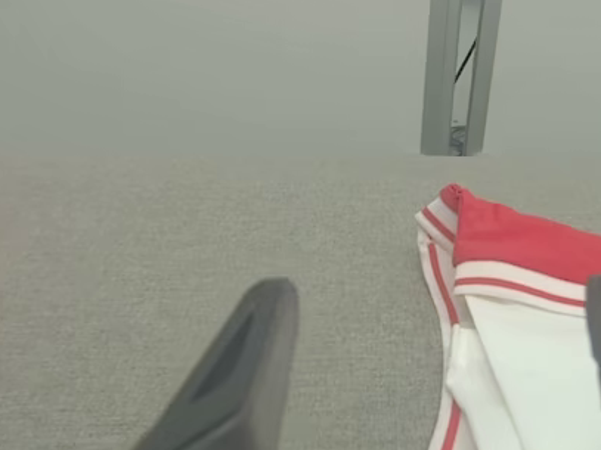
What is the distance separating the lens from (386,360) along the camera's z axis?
276mm

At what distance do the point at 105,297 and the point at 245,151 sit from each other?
1.676 feet

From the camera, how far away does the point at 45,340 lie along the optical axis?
30.0cm

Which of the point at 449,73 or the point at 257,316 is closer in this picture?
the point at 257,316

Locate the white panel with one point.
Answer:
[544,391]

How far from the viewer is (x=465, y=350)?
26.4cm

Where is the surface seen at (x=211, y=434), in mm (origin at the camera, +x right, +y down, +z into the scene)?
(-9, 22, 79)

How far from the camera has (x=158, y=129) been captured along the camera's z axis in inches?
32.32

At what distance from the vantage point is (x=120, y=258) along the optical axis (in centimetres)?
35.2

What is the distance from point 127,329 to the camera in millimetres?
302

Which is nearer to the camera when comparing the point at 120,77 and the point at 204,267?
the point at 204,267

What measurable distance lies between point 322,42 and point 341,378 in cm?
54.1

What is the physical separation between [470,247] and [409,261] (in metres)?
0.05

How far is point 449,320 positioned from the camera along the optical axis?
294 mm

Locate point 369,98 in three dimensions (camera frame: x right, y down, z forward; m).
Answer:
(0.074, -0.134, 0.776)

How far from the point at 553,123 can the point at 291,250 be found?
1.712 feet

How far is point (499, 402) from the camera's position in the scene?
0.776ft

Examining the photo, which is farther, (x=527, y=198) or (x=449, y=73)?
(x=449, y=73)
